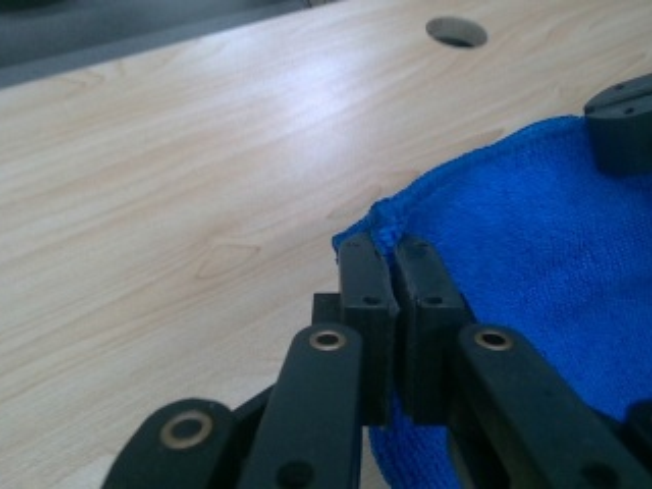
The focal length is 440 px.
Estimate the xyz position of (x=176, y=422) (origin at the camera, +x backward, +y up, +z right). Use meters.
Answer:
(-0.059, -0.024, -0.020)

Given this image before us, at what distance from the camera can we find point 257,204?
22.5 centimetres

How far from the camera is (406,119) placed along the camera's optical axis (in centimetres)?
27.4

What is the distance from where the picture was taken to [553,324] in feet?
0.451

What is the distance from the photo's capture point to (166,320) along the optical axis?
7.26 inches

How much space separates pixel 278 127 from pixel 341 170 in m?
0.050

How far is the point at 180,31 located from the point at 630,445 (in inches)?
62.78

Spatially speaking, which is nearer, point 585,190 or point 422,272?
point 422,272

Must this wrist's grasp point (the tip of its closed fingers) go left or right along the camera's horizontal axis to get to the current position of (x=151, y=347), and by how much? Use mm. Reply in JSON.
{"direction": "left", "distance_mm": 82}

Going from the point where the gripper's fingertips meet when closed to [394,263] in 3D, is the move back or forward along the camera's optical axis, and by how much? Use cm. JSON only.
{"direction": "back", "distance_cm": 1.7}

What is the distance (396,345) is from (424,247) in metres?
0.024

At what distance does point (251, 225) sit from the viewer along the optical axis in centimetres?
21.7

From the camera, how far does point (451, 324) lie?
7.5 centimetres

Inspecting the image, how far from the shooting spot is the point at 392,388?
0.266 ft

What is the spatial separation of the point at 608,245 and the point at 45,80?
0.317 m

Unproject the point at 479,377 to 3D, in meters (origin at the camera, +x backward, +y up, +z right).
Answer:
(-0.060, -0.018, 0.021)

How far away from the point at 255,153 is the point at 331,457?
21.6 cm

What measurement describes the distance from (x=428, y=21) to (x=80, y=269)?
0.310 m

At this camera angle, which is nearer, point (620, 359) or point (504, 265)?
point (504, 265)

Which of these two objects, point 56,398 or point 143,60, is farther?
point 143,60

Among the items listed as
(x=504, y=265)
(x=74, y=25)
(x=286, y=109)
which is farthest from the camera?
(x=74, y=25)

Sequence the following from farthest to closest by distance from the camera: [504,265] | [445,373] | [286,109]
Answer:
1. [286,109]
2. [504,265]
3. [445,373]

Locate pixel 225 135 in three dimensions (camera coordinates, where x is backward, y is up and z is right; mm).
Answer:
(-256, 63, -58)

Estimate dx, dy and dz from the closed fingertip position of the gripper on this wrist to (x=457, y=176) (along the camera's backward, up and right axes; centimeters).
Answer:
(-0.9, 2.6, 2.4)

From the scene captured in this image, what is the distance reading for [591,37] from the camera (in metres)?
0.350

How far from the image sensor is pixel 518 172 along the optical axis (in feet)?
0.428

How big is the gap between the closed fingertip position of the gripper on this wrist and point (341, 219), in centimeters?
11.1
